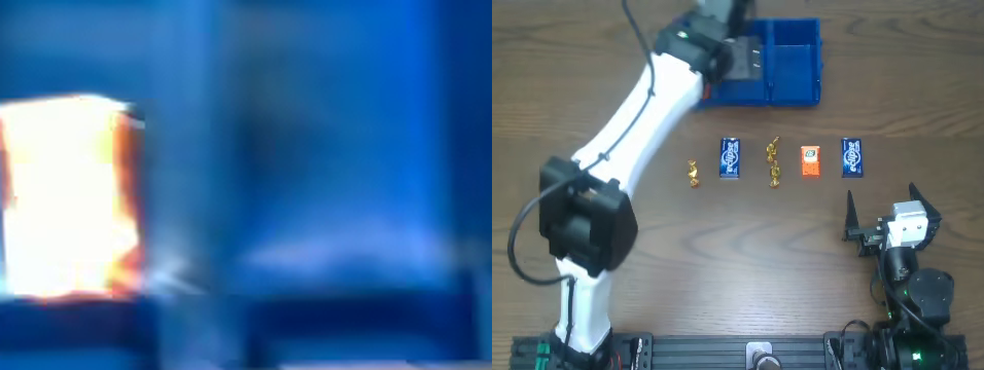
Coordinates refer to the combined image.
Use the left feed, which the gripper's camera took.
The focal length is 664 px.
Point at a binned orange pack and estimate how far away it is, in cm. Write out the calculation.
Location: (62, 203)
Edges: (64, 94), (78, 297)
Apparent span = √((78 - 64)² + (297 - 94)²) = 203 px
Actual span ≈ 6.7 cm
Distance from the camera = focal length · actual span / apparent span = 664 · 6.7 / 203 = 21.9 cm
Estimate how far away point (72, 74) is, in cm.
25.1
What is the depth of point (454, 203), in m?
0.244
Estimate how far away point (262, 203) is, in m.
0.252
